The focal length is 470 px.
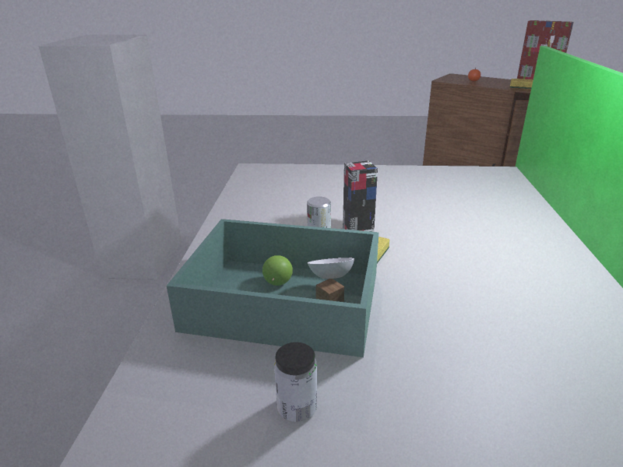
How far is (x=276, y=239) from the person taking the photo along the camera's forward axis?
1.177 metres

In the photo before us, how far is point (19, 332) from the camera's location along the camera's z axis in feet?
7.000

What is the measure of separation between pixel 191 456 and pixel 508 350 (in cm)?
62.5

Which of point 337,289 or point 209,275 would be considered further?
point 209,275

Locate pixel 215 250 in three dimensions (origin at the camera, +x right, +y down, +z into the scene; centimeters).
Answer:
(-23.5, 4.1, 114.3)

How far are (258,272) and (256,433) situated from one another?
0.477 meters

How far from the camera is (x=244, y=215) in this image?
1.477m

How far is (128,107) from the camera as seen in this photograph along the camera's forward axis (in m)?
2.114

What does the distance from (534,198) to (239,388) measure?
1.199 metres

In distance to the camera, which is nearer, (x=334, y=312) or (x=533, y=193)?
(x=334, y=312)

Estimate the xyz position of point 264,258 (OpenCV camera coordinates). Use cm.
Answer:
(-12.2, 6.5, 121.2)

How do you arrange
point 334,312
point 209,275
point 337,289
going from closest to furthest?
1. point 334,312
2. point 337,289
3. point 209,275

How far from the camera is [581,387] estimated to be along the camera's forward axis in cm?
84.8

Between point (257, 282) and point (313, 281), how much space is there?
137 mm

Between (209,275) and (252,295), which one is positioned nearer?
(252,295)

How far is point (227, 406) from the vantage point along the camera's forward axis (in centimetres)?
82.1

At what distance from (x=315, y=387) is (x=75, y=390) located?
4.757 feet

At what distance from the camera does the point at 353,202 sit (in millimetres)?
1294

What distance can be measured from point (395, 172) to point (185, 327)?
1.083 meters

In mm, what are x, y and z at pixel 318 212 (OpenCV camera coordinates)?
(20, -58, 1258)

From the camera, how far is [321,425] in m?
0.784

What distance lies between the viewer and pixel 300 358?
75.1cm

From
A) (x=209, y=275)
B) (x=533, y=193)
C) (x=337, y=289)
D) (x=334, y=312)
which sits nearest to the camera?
(x=334, y=312)
